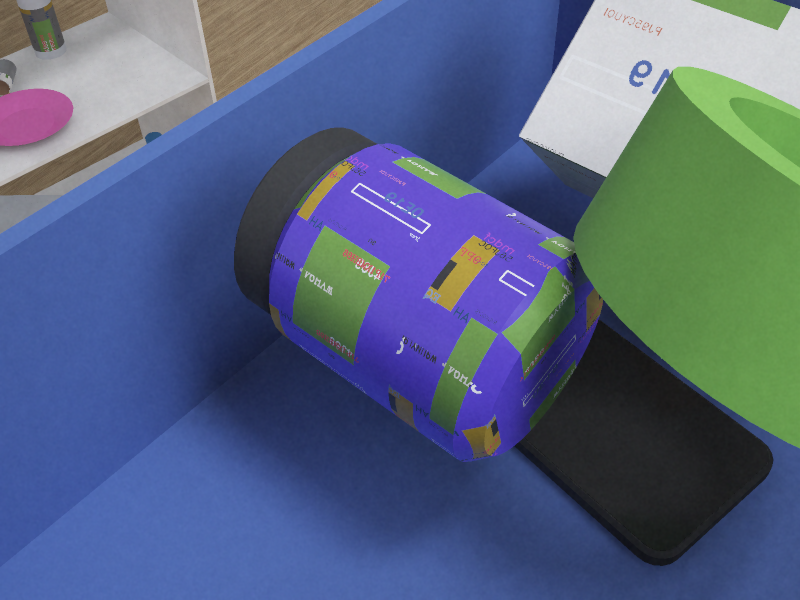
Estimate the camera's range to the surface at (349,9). Close to 231 cm.
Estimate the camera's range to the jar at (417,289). Close to 25 cm.
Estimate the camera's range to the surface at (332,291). Close to 26 cm.
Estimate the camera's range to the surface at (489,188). Close to 46 cm.
